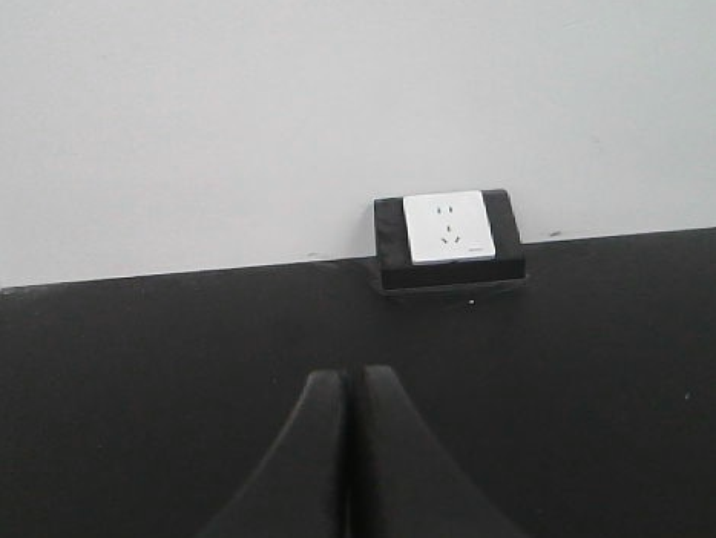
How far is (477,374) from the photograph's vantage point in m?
0.61

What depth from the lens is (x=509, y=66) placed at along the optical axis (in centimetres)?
76.6

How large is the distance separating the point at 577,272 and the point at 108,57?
20.35 inches

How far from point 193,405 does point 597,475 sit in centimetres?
30.3

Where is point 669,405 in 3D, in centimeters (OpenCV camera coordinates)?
(22.6, 9.9, 56.1)

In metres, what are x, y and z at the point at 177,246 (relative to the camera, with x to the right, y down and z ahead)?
(-0.200, -0.026, 0.832)

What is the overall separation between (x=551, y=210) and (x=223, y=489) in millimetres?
497

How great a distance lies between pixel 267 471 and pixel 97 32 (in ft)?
2.39

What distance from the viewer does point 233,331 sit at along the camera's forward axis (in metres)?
0.71

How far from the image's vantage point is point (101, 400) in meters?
0.62

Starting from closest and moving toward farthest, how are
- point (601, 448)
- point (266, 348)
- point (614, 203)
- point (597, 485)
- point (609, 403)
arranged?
1. point (597, 485)
2. point (601, 448)
3. point (609, 403)
4. point (266, 348)
5. point (614, 203)

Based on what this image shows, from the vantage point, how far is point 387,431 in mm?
95

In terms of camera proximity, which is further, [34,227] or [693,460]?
[34,227]

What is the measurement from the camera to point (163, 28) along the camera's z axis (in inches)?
28.60

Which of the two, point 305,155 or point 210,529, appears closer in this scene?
point 210,529

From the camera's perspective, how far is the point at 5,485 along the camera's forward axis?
0.53 m

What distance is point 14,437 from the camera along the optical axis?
1.893ft

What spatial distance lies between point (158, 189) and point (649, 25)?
533 millimetres

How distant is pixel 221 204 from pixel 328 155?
12.9 centimetres

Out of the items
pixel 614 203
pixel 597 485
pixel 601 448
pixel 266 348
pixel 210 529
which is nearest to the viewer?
pixel 210 529

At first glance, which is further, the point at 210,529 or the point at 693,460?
the point at 693,460

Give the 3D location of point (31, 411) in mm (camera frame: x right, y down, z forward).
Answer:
(-260, 113, 607)

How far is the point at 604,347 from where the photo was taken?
642 millimetres
